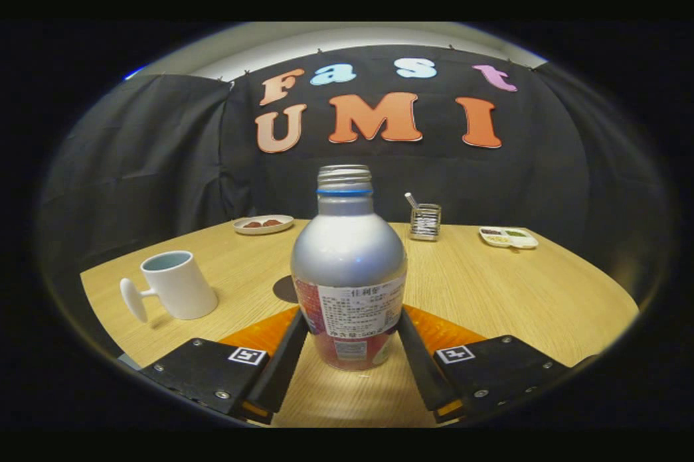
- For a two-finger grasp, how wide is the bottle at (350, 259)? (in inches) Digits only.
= 2.4
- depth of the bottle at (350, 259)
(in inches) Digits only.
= 3.9
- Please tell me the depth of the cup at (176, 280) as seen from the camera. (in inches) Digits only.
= 7.2
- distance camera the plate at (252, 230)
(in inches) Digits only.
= 24.9
